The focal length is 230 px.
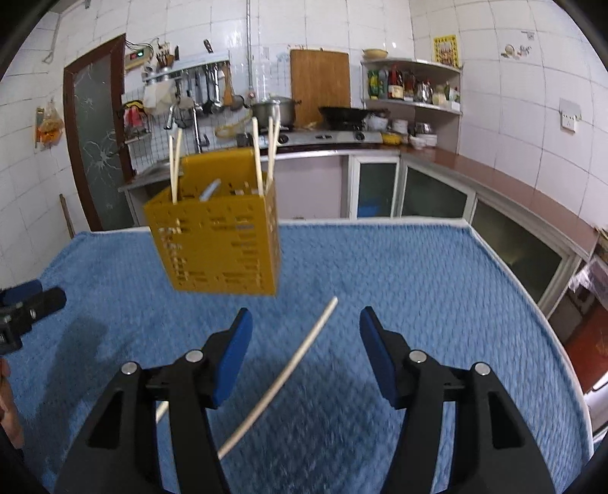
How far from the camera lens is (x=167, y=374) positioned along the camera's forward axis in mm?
66

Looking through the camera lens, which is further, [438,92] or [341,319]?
[438,92]

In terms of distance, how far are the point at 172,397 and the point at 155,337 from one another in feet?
0.738

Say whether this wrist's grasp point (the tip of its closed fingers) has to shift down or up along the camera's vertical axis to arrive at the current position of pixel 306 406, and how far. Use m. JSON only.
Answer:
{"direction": "down", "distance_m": 0.098}

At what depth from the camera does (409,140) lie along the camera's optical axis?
137.3cm

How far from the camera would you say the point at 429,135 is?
4.513 ft

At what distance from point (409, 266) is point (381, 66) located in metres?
1.682

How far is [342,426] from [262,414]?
0.069 m

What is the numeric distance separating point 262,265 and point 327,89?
1596mm

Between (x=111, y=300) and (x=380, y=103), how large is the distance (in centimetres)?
190.4

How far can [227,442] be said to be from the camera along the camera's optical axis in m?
0.134

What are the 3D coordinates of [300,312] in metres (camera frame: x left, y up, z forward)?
(0.005, -0.072, 0.262)

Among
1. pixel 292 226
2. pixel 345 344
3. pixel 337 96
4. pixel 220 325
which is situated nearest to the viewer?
pixel 345 344

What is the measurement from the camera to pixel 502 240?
26.25 inches

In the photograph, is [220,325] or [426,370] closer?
[426,370]

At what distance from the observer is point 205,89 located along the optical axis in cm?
112.9

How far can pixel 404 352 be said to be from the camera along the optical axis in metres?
0.078

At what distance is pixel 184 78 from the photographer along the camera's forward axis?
1059mm

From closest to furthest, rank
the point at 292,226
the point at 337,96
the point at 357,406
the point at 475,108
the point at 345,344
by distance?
the point at 357,406, the point at 345,344, the point at 292,226, the point at 475,108, the point at 337,96

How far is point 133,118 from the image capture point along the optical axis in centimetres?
107.1

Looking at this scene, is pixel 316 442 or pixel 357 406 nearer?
pixel 316 442

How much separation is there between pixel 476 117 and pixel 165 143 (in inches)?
82.69

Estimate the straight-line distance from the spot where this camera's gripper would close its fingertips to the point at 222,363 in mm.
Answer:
63

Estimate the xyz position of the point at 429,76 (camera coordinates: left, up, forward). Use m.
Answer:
(-0.923, 1.282, 1.183)

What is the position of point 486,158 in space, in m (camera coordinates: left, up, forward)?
(-1.160, 0.582, 1.066)

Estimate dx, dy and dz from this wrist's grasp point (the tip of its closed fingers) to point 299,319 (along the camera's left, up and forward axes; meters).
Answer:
(0.007, -0.041, 0.125)

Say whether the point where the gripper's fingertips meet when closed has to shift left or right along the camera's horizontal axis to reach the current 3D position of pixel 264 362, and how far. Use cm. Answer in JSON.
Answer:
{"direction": "left", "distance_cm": 4.0}
